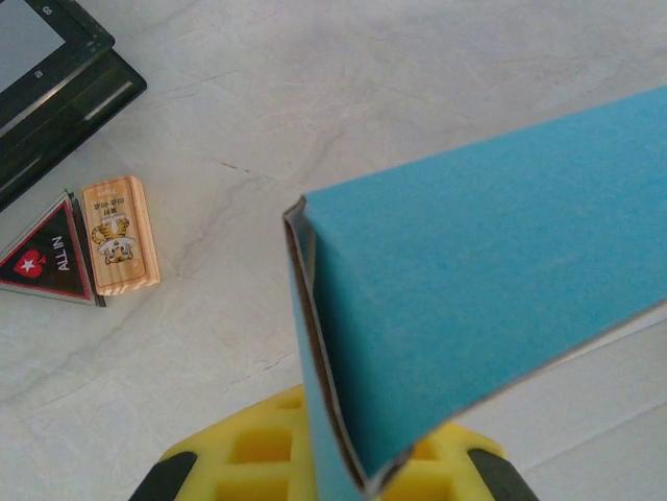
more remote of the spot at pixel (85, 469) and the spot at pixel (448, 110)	the spot at pixel (448, 110)
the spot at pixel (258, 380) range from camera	0.215 metres
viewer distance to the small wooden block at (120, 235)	0.214 metres
